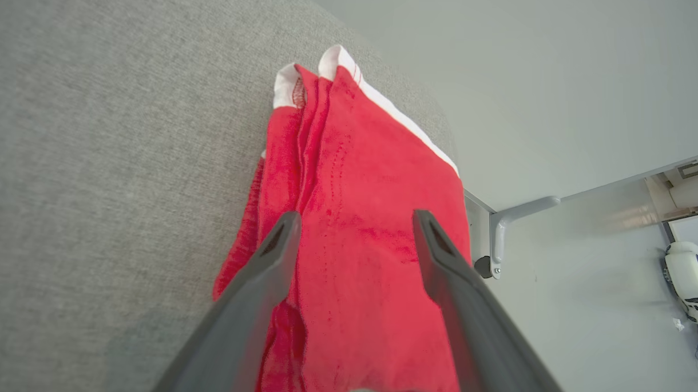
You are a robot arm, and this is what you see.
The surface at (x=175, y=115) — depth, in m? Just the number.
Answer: 0.128
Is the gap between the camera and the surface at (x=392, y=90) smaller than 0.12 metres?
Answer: Nope.
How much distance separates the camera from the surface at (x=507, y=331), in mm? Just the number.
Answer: 63
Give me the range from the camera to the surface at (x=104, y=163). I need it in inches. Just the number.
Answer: 4.2
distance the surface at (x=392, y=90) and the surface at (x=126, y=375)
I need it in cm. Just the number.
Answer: 24.5
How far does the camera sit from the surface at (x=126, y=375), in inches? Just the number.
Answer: 3.6
